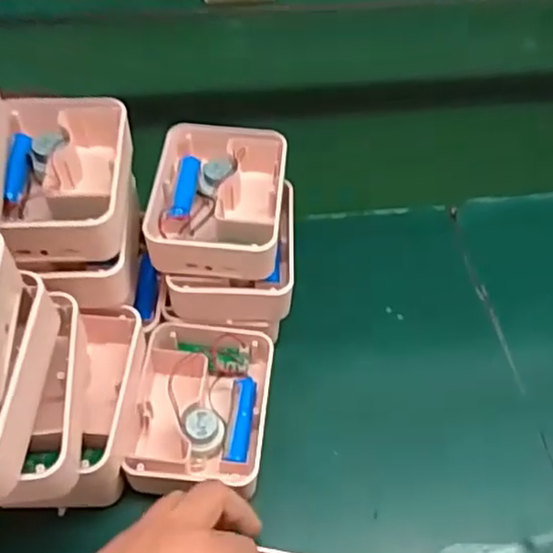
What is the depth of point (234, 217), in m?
0.496
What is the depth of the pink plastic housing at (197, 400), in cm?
49.6
